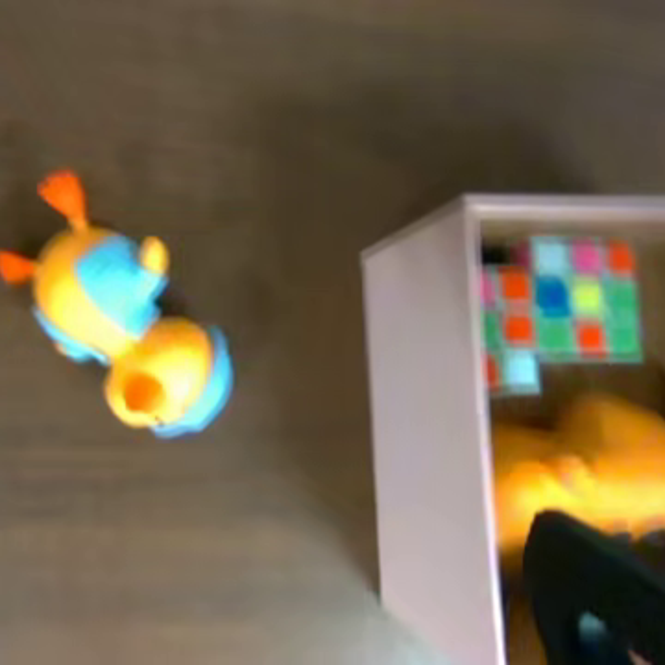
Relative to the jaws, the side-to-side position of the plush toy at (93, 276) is 6.2 cm to the left.
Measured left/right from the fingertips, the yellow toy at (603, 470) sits 16.1 cm to the right.
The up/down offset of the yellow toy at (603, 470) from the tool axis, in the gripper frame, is 10.1 cm down.
